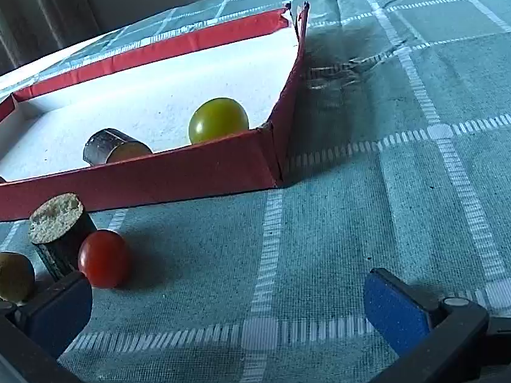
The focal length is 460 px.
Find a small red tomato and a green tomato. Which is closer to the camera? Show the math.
Small red tomato: at (102, 258), depth ~ 19.9 cm
Green tomato: at (218, 118), depth ~ 24.8 cm
Comparison: 19.9 < 24.8
Closer to the camera: small red tomato
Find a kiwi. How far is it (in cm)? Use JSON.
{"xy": [7, 275], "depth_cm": 20.9}
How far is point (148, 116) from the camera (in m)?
0.36
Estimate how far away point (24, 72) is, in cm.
70.3
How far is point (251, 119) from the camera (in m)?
0.29
